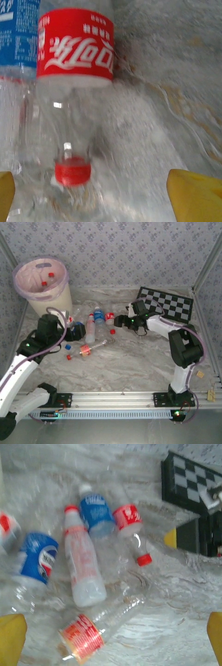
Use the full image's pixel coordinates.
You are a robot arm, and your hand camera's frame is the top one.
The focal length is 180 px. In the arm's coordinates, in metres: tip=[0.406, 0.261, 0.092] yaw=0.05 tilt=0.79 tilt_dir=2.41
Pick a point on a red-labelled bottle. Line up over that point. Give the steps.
Red-labelled bottle: at (75, 44)
Where the gripper would land: (140, 158)
Offset right in the picture ≈ -0.020 m
Offset up in the picture ≈ 0.083 m
Picture right, in the arm's axes = (cos(yaw), sin(yaw)) = (cos(0.05), sin(0.05)) = (0.999, 0.050)
Picture up, in the arm's axes = (-sin(yaw), cos(yaw)) = (-0.050, 0.999)
Move = offset right × picture right + offset up × picture up = -0.020 × (0.999, 0.050) + 0.083 × (-0.050, 0.999) = (-0.024, 0.082) m
Goal = tip + move = (0.406, 0.261) + (-0.024, 0.082) = (0.382, 0.343) m
Distance to move = √((-0.024)² + 0.082²) = 0.085 m
Lined up already (within 0.02 m)? 0.085 ≥ 0.02, so no
